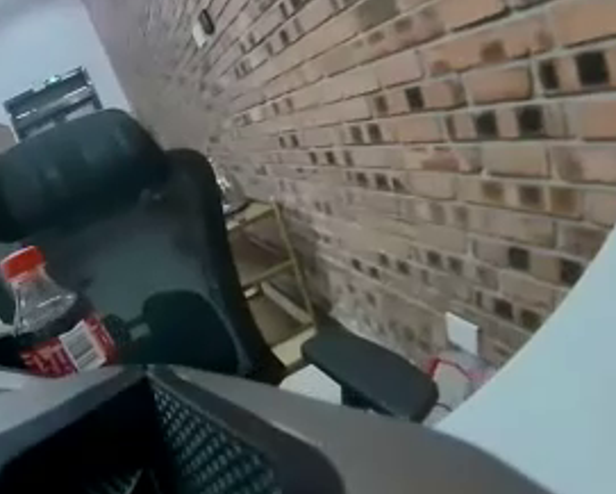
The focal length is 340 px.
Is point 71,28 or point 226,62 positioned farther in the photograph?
point 71,28

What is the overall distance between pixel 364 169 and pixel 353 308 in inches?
22.46

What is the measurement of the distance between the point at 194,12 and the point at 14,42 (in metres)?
4.549

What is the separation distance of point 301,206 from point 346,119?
1.592 feet

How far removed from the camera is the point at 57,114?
3666 millimetres

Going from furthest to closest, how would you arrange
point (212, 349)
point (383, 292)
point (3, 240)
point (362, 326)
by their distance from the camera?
point (362, 326), point (383, 292), point (212, 349), point (3, 240)

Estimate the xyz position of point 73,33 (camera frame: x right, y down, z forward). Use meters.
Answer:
(-3.060, -3.068, 3.464)

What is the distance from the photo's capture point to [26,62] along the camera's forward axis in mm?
3251

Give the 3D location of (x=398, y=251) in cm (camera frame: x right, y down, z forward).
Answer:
(22.2, 1.3, 90.6)

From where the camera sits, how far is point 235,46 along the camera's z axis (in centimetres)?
102.6

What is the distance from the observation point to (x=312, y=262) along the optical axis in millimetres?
1398

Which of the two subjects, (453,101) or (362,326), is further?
(362,326)

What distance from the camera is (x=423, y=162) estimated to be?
2.285 ft

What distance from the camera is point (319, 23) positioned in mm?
689

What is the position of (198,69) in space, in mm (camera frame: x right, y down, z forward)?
(-443, -805, 1384)

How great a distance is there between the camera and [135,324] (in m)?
0.584

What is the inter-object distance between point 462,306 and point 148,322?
651 millimetres

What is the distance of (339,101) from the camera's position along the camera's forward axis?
2.614ft

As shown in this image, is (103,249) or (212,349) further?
(212,349)

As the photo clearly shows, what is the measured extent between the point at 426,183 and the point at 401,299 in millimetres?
377

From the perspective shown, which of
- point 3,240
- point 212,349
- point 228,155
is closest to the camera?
point 3,240

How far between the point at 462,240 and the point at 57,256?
763 mm

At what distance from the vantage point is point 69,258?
1.678ft
